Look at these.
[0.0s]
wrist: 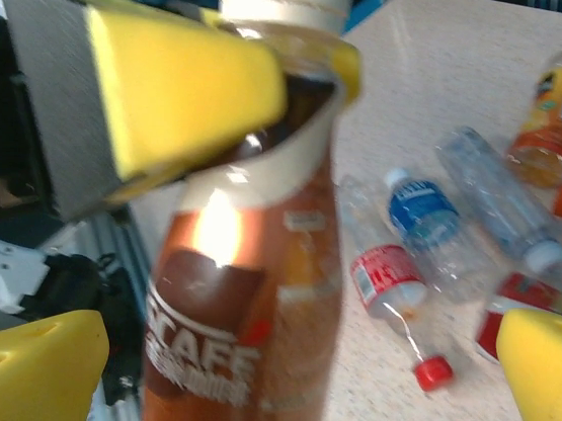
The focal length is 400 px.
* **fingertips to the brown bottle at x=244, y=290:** 1.6 cm.
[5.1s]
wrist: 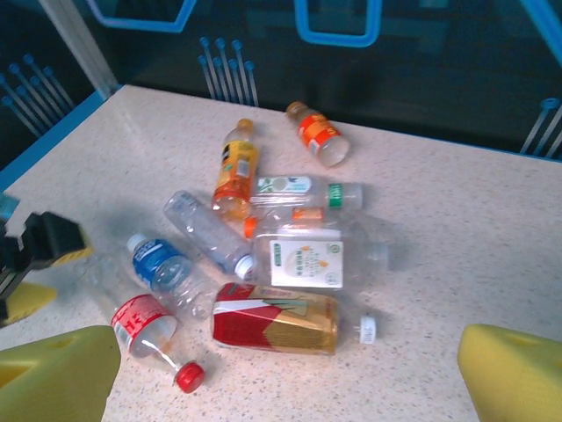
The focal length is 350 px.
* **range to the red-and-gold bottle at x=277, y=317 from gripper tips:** 28.9 cm.
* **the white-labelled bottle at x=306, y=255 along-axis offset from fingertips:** 28.0 cm.
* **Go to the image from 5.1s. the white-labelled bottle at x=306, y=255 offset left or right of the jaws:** Right 2.7 cm.
